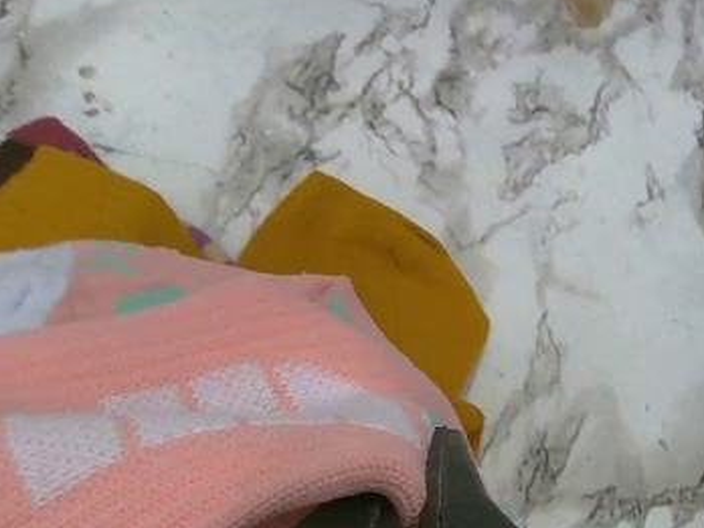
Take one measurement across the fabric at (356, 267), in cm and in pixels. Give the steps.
Real span ~ 8.4 cm
Endpoints: (279, 207), (477, 361)
Span in pixels = sqrt((477 - 279)**2 + (361 - 207)**2) = 251 px
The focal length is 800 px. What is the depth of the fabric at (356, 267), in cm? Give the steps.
Depth = focal length * real span / span in pixels = 800 * 8.4 / 251 = 26.8 cm
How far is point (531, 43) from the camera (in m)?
0.36
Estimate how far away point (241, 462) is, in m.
0.11
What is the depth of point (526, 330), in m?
0.29
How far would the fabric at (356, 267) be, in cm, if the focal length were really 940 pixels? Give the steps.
Depth = focal length * real span / span in pixels = 940 * 8.4 / 251 = 31.5 cm
